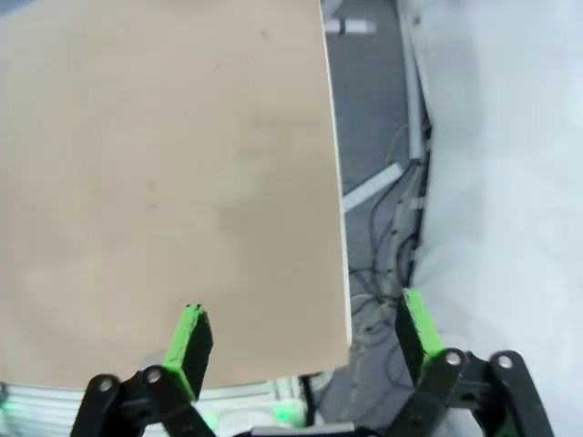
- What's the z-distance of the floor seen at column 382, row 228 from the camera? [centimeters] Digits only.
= 136.5
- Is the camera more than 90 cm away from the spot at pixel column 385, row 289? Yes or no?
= yes
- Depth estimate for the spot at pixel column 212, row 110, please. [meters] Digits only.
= 0.365
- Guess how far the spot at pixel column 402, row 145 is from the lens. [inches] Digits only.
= 51.4
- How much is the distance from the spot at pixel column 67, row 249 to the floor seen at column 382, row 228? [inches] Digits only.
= 47.5
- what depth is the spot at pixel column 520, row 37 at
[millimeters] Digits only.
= 647
